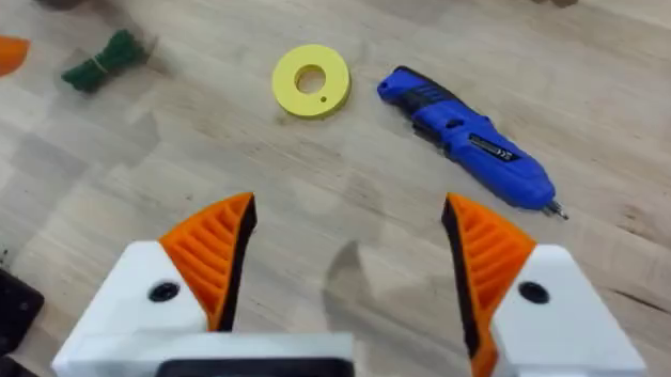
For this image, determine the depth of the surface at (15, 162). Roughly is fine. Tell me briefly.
About 48 cm.
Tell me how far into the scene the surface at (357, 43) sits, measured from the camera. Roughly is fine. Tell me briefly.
About 46 cm.
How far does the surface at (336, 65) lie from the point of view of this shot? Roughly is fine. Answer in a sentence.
I'd estimate 44 cm.
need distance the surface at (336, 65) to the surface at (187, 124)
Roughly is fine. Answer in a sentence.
I get 19 cm.
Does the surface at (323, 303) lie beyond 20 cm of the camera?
Yes
